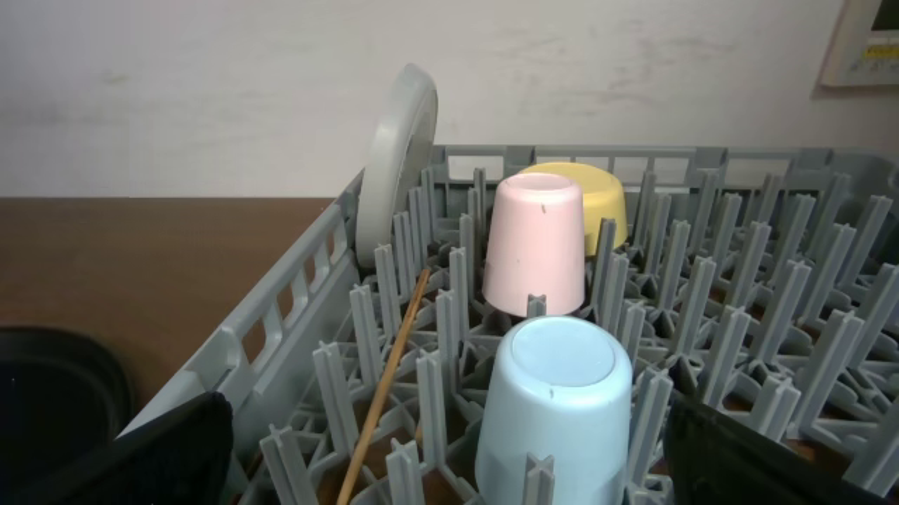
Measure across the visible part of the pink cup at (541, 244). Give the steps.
Real size: about 6.4 cm
Edges: (488, 244), (583, 244)
Size in pixels = 583 - 488 = 95 px
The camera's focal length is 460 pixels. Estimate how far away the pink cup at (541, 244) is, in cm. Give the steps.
Depth = focal length * real size / size in pixels = 460 * 6.4 / 95 = 31.0 cm
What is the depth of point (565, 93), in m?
0.55
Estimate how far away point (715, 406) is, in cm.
27.4
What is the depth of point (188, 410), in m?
0.08
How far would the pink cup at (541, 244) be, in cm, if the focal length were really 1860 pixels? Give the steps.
Depth = focal length * real size / size in pixels = 1860 * 6.4 / 95 = 125.3 cm
